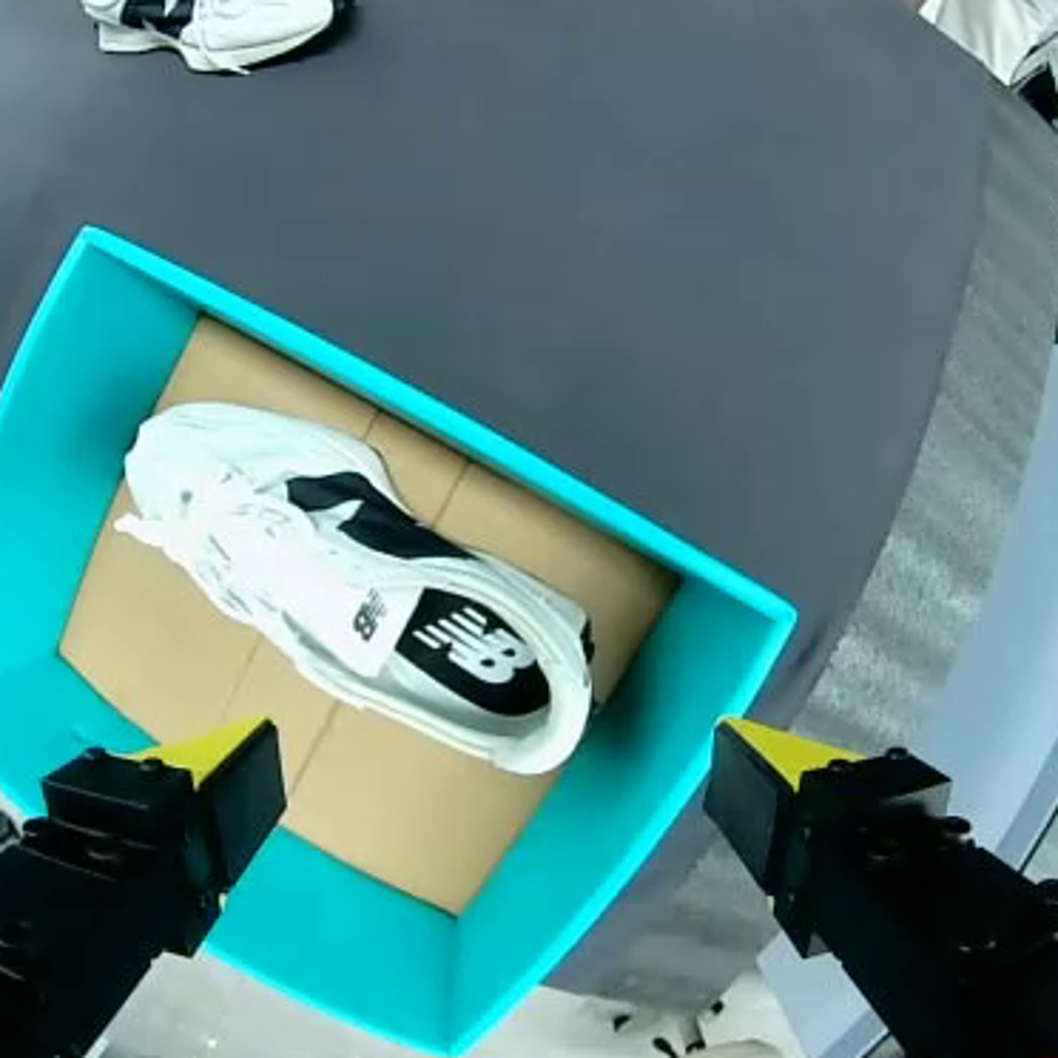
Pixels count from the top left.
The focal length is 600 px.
Q1. Planning a pinch grasp on the shoe near (280,513): how wide is it? (Unit: m) Digits only.
A1. 0.090

Q2. Can you estimate how far the shoe near (280,513) is from the box near (425,976)? (Unit: m) Digits only.
A2. 0.288

